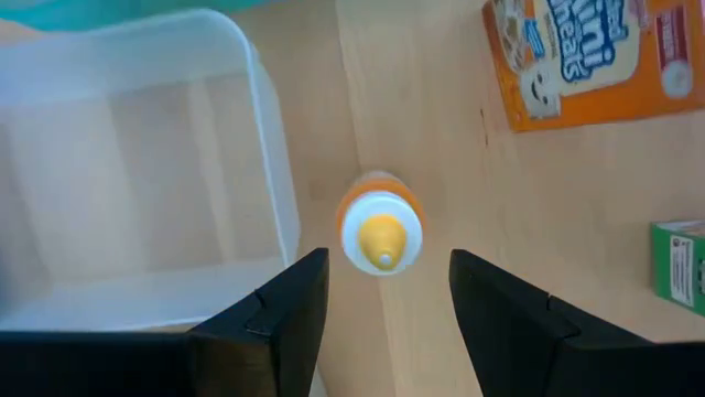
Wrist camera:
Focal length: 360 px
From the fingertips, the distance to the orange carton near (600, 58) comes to 97mm.
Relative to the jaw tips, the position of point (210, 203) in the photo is higher.
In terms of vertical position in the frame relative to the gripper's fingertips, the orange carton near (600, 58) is further up.
